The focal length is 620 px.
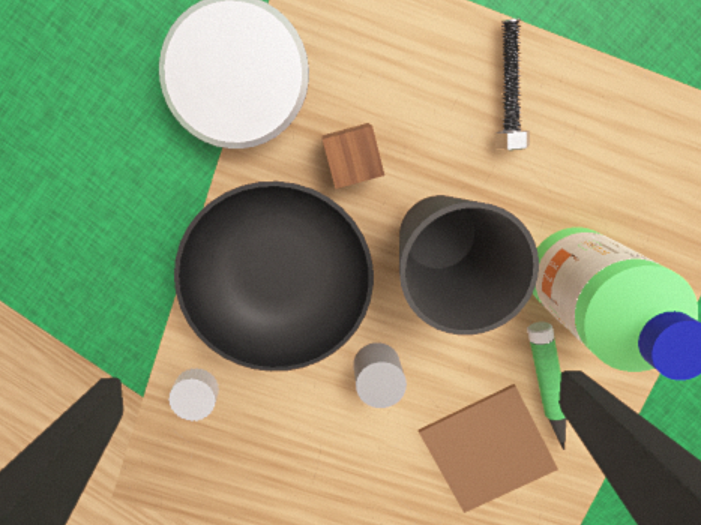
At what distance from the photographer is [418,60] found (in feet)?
1.243

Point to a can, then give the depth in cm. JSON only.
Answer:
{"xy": [233, 71], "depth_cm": 34.1}

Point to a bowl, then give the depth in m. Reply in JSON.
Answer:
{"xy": [273, 276], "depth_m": 0.408}

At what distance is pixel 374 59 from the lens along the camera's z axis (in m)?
0.377

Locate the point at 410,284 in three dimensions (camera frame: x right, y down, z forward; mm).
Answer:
(33, 12, 352)

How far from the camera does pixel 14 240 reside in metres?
0.395

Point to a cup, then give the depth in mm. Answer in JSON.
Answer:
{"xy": [466, 264], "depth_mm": 404}

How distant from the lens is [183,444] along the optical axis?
443 millimetres

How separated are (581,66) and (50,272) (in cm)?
36.5

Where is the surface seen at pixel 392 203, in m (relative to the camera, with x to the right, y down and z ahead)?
(0.027, -0.039, 0.403)

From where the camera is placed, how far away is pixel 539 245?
0.416m

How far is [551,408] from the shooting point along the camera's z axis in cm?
43.4

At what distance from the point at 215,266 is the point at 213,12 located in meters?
0.156

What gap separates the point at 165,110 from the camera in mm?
378

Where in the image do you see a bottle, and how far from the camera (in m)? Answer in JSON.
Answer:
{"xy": [623, 305], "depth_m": 0.320}

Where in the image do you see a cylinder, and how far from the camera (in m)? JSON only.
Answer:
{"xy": [379, 375], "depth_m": 0.402}

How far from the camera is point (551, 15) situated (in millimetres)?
377

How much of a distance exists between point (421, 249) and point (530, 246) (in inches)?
3.66

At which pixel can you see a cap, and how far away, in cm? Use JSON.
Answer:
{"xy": [194, 395], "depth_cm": 41.5}
